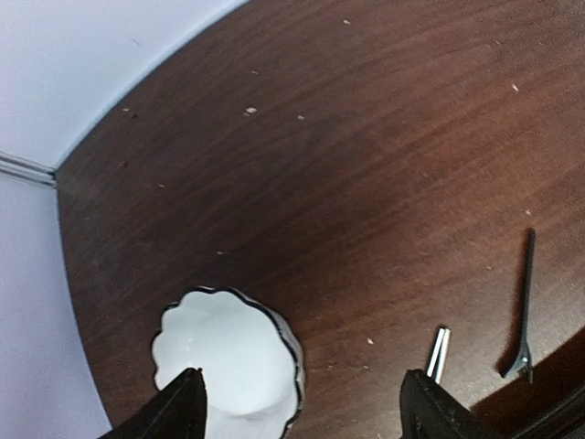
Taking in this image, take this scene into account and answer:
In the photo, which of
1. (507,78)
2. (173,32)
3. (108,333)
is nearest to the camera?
(507,78)

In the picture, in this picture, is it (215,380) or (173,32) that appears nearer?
(215,380)

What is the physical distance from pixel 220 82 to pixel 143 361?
0.33 meters

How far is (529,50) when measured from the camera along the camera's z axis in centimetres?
20.4

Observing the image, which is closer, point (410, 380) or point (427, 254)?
point (410, 380)

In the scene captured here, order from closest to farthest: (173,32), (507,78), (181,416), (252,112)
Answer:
(181,416) < (507,78) < (252,112) < (173,32)

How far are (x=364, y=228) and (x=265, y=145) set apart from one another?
0.391ft

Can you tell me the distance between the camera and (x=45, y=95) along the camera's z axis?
1.027 ft

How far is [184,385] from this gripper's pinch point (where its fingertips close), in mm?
39

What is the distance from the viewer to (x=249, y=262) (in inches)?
10.44

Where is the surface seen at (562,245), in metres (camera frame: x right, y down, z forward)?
(0.206, 0.013, 0.181)

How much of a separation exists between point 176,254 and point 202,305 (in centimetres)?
7.8

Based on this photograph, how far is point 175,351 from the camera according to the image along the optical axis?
24.6cm

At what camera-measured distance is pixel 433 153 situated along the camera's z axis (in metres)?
0.23

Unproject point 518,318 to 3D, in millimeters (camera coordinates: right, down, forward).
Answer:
(166, 68, 187)

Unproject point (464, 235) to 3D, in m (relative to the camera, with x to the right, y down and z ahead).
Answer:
(0.125, 0.005, 0.211)

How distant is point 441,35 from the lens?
0.24m

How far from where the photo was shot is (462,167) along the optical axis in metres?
0.22

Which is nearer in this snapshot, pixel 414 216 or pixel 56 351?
pixel 414 216

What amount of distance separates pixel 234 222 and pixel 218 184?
0.04 meters

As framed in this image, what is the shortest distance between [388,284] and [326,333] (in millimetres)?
62

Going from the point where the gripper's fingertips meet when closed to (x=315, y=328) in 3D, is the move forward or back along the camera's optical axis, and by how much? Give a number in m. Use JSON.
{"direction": "forward", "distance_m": 0.145}

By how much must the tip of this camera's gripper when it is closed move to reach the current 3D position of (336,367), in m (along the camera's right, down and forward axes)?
(0.028, 0.057, 0.135)

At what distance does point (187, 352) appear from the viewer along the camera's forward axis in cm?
25.8

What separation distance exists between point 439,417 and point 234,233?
9.23 inches

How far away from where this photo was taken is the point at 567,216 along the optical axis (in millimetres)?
182

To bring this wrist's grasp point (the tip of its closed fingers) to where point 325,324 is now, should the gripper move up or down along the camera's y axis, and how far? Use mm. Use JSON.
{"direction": "down", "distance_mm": 23}
